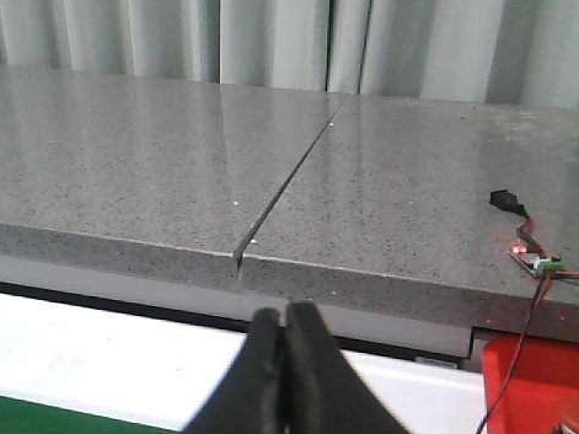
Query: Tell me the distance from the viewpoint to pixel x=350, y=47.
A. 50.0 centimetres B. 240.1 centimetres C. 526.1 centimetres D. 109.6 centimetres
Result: D
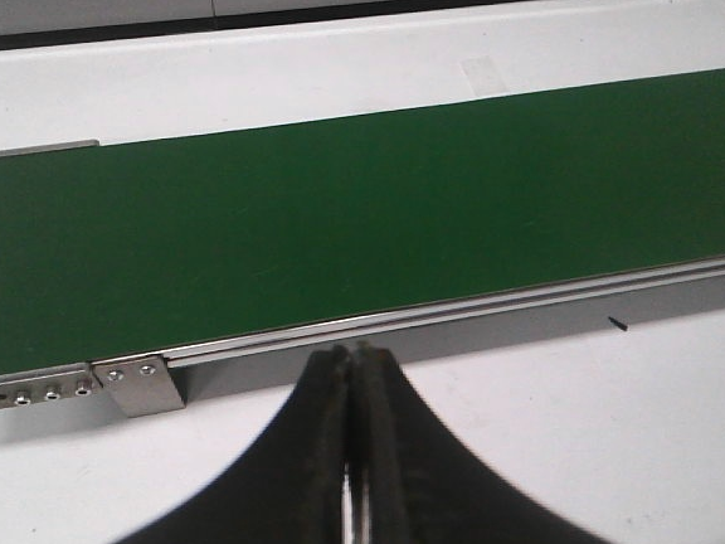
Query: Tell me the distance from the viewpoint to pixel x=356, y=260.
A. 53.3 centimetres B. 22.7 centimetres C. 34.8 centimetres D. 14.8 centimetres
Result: C
